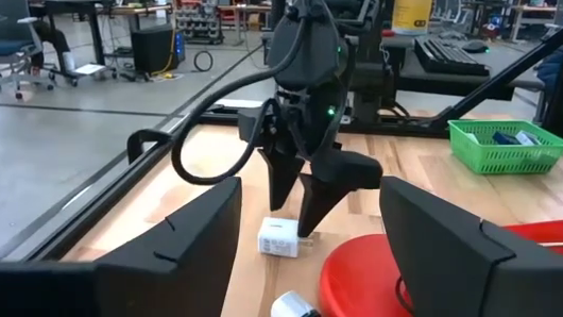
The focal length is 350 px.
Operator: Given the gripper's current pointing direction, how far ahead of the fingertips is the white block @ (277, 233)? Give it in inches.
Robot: 8.5 in.
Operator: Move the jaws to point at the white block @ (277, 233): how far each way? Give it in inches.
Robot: 0.6 in to the left; 7.0 in down.
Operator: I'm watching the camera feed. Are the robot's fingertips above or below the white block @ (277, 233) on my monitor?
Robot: Above.
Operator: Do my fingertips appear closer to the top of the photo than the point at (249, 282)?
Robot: Yes.
